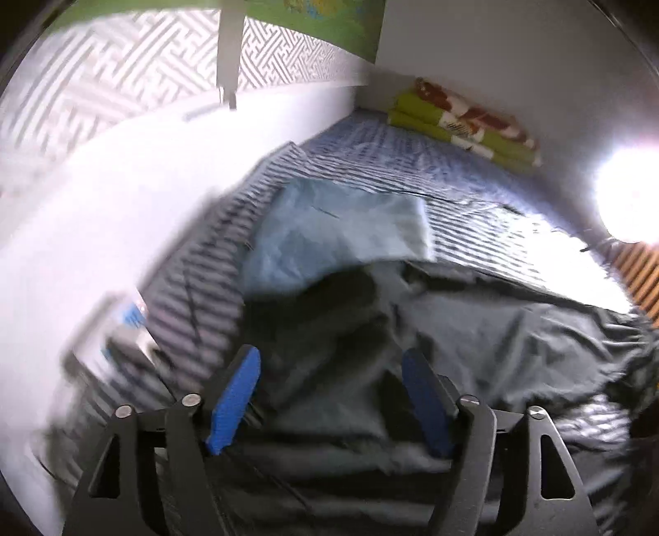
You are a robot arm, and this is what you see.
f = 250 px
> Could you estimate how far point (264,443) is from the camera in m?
0.191 m
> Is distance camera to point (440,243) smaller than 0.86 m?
yes
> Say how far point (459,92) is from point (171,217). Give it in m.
1.745 m
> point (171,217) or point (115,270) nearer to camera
point (115,270)
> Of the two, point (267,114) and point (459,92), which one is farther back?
point (459,92)
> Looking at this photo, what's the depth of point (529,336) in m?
0.318 m
